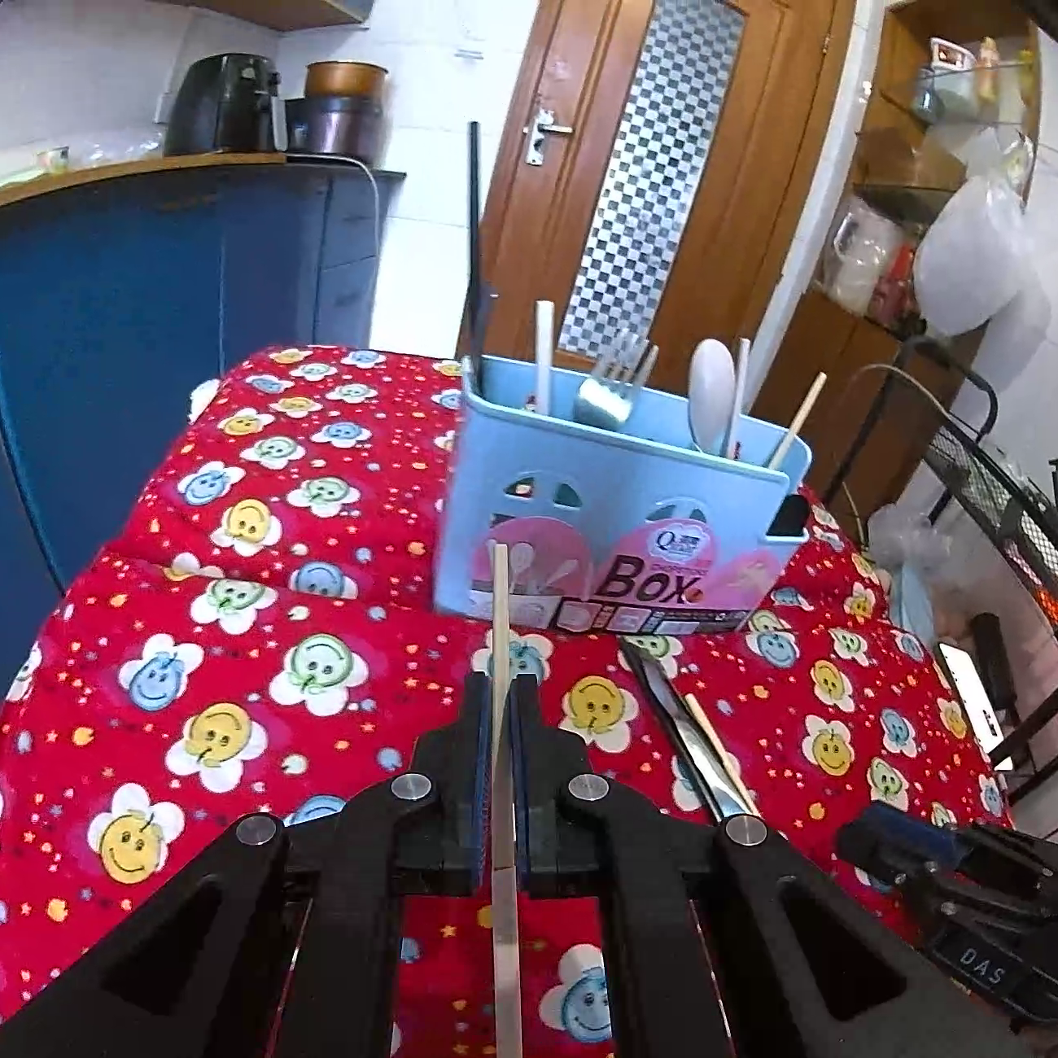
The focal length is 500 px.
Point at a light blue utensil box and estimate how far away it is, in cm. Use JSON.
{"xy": [622, 505], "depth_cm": 20.1}
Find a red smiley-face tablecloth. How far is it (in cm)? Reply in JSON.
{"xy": [232, 652], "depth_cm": 19.1}
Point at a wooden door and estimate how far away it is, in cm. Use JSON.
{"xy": [639, 163], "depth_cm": 102.0}
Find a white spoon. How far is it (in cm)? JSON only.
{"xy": [712, 391], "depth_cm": 22.9}
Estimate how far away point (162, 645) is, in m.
0.182
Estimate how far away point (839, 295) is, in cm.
90.0
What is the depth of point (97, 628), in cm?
17.2
